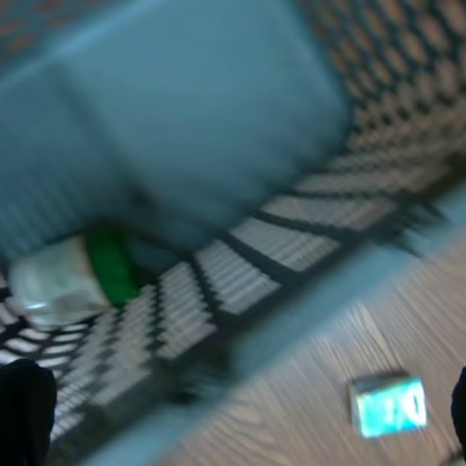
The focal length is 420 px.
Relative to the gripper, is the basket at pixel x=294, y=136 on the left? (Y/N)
N
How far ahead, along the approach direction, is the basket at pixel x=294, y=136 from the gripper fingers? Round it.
0.35 m
